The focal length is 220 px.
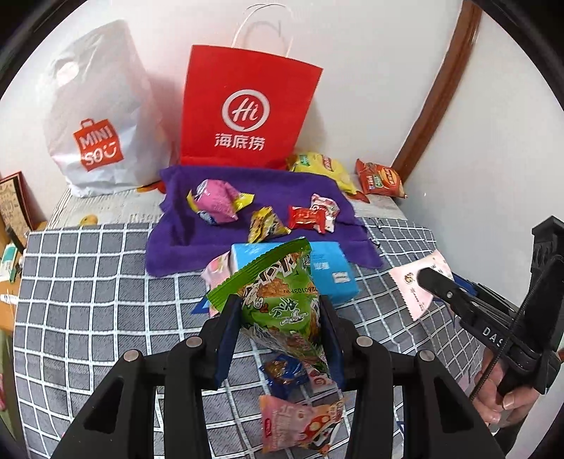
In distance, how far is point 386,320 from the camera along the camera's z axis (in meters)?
0.31

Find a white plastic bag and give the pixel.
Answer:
(94, 117)

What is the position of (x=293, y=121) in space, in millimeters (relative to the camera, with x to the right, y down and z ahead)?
(29, -236, 366)

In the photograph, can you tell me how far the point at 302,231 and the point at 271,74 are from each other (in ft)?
0.94

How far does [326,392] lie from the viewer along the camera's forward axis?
0.707 ft

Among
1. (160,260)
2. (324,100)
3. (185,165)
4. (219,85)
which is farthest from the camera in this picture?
(324,100)

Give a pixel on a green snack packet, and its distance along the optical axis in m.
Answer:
[278,289], 0.106 m

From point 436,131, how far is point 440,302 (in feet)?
1.84

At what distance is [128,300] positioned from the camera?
22.2cm

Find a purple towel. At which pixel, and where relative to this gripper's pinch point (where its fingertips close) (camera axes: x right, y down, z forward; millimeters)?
[183, 232], offset (-133, -52, 157)

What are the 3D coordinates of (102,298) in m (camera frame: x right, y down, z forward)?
(-0.231, 0.069, 0.209)

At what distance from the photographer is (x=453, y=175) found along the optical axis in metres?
0.49

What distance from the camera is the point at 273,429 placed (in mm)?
152

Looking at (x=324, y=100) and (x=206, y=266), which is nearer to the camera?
(x=206, y=266)

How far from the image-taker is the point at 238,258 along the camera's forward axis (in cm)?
24.8

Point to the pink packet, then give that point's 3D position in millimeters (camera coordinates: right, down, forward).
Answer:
(413,284), at (125, 36, 171)

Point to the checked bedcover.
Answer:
[88,289]

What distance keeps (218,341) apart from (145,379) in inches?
1.31

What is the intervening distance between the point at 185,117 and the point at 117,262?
26.6 centimetres

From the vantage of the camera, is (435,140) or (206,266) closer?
(206,266)

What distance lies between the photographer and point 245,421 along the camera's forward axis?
0.571 feet

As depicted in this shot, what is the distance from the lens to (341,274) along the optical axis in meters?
0.27
